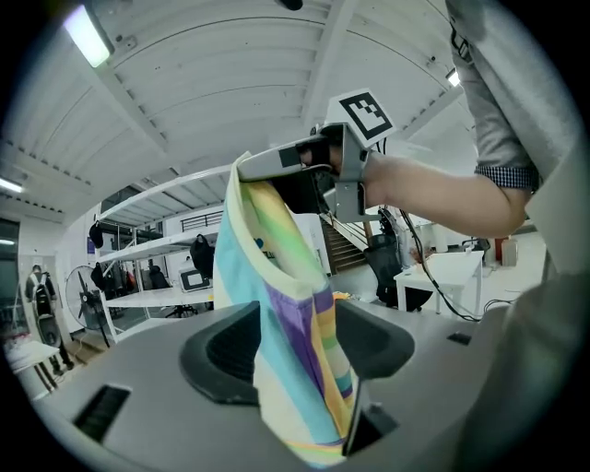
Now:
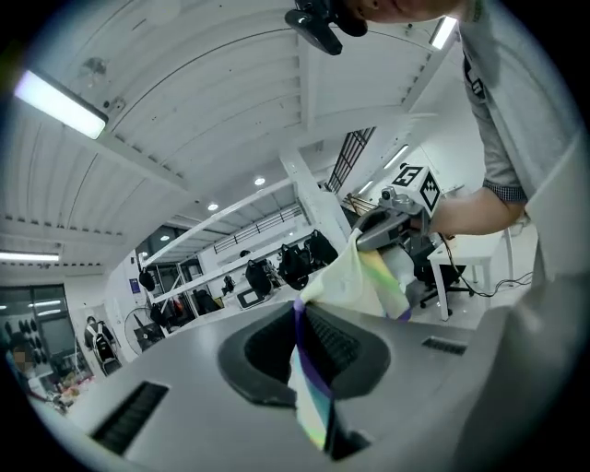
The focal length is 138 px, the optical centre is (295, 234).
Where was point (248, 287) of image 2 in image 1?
[193, 266]
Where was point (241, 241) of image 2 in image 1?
[211, 223]
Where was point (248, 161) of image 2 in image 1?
[235, 140]
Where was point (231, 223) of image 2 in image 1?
[197, 195]
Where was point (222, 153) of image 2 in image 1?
[212, 125]
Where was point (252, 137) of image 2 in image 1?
[246, 118]
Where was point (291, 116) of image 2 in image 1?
[292, 109]
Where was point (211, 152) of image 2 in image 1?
[201, 120]
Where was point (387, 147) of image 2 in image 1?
hidden
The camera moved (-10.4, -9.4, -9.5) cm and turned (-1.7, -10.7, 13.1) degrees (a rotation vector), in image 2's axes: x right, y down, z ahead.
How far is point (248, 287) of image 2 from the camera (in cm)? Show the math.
In image 1: (193, 266)
Lens distortion: too large to triangulate
Depth ≈ 117.1 cm
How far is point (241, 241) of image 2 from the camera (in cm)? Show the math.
In image 1: (211, 223)
Lens distortion: too large to triangulate
Depth ≈ 617.2 cm
